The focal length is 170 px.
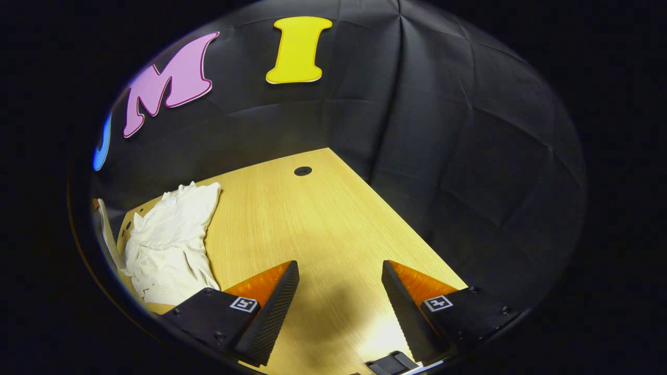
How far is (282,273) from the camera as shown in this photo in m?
0.12

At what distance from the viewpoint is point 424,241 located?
26.4 cm

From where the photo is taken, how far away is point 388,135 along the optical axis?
56.3 centimetres

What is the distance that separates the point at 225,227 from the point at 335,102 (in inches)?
21.13

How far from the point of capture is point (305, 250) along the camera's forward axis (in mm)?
277

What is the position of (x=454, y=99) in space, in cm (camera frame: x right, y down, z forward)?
(39.9, -35.1, 36.3)

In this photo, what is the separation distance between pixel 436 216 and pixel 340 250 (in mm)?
521

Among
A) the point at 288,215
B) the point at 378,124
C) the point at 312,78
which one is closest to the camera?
the point at 288,215

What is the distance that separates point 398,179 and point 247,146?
56.8cm

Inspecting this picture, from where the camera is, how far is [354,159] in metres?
0.66

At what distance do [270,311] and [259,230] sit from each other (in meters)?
0.28

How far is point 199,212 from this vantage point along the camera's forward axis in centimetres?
33.8

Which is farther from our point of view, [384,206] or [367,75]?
[367,75]

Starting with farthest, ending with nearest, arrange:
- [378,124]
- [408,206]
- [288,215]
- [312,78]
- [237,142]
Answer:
[408,206] > [378,124] > [237,142] > [312,78] > [288,215]

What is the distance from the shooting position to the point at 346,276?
0.23 m

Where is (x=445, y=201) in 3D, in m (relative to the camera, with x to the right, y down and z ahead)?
(0.425, 0.043, 0.535)

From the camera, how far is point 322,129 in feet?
1.84

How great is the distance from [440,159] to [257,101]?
2.078ft

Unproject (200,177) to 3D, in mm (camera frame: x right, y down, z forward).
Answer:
(-497, -60, 474)

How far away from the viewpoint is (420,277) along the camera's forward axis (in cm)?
10.0

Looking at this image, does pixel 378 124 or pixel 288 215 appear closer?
pixel 288 215

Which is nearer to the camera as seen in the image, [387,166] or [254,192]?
[254,192]

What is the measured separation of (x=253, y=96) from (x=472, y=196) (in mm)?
778
